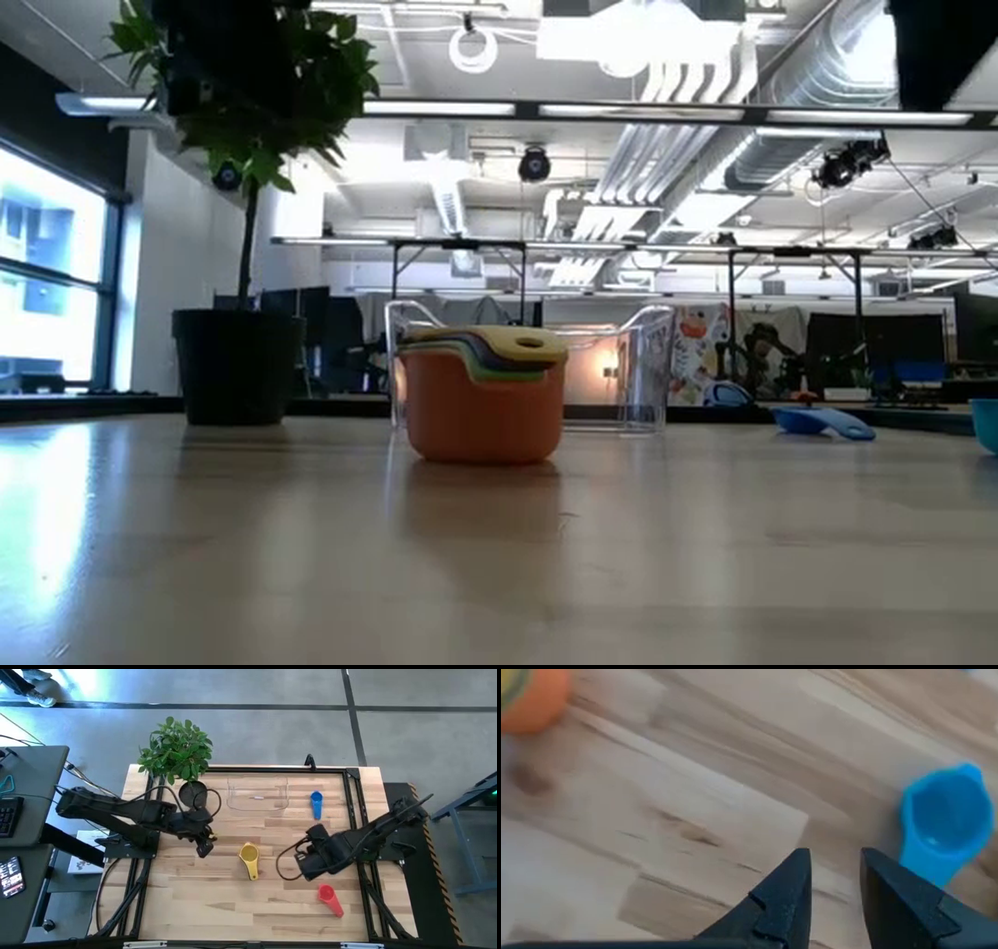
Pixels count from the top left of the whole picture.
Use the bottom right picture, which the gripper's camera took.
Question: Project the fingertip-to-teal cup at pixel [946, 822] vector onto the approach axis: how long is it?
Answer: Approximately 18.0 centimeters.

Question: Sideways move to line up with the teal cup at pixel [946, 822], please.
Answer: 10.4 centimeters right.

